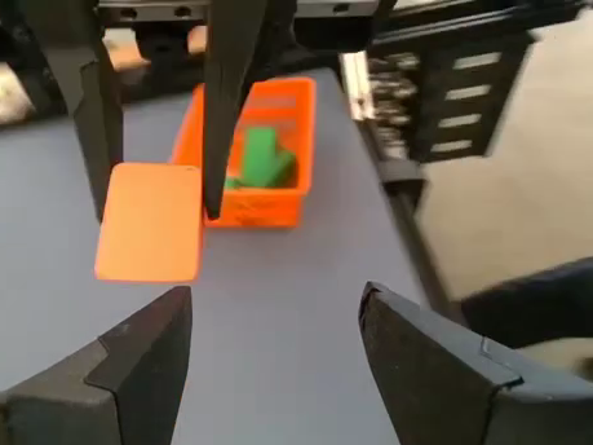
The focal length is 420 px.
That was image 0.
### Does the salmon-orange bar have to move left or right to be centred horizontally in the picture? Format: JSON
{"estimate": "right"}

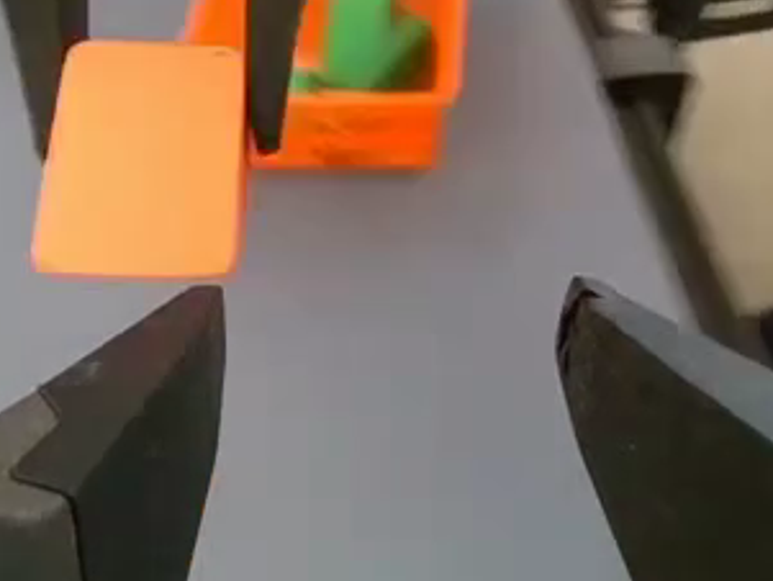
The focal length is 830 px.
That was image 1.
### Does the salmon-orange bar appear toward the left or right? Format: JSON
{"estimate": "left"}

